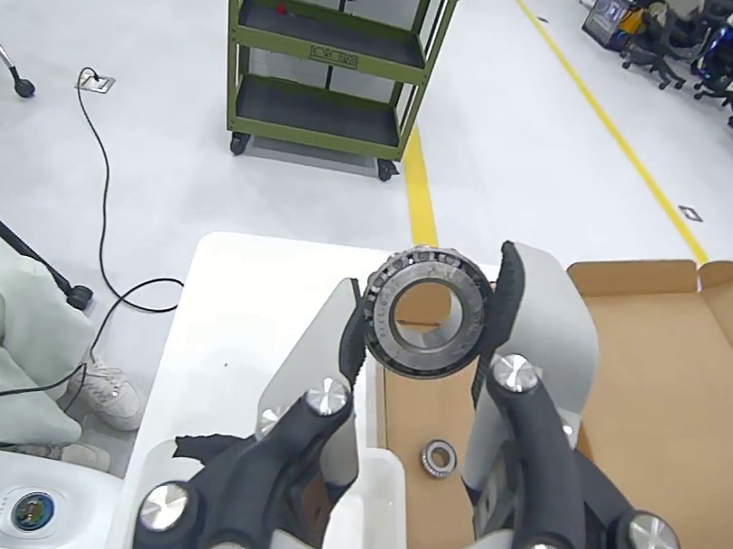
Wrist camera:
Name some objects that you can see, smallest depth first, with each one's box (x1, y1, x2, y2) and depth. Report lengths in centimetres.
white shoe: [10, 443, 111, 472]; 77.5 cm
white shoe: [64, 354, 145, 432]; 85.7 cm

